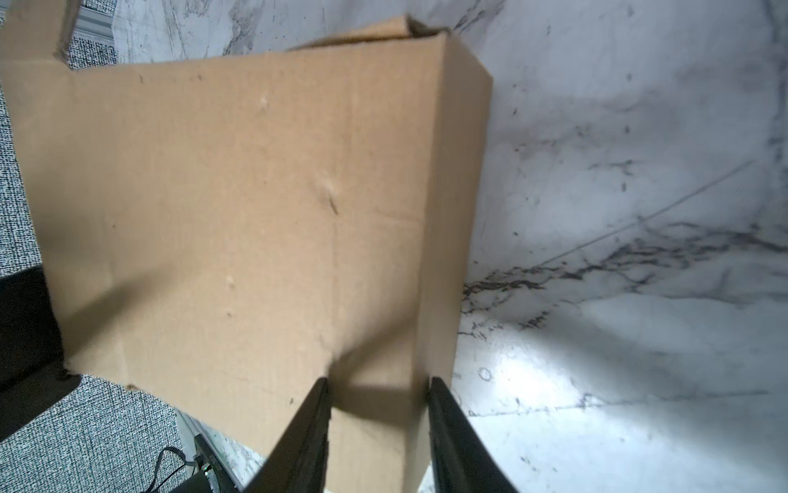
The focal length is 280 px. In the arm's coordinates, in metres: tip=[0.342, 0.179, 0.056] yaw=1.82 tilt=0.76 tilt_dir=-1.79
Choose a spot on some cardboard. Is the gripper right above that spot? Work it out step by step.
Cardboard: at (253, 196)
Going straight down, the gripper lands at: (386, 396)
Offset right in the picture ≈ -0.040 m
Offset up in the picture ≈ 0.064 m
Picture right, in the arm's axes = (cos(yaw), sin(yaw)) = (cos(1.82), sin(1.82)) = (-0.247, 0.969)
Picture up, in the arm's axes = (-sin(yaw), cos(yaw)) = (-0.969, -0.247)
Move = offset right × picture right + offset up × picture up = -0.040 × (-0.247, 0.969) + 0.064 × (-0.969, -0.247) = (-0.052, -0.055) m
New position = tip + move = (0.342, 0.179) + (-0.052, -0.055) = (0.290, 0.124) m
Length of the move = √((-0.052)² + (-0.055)²) = 0.076 m
Lined up (within 0.02 m)? 0.076 ≥ 0.02, so no
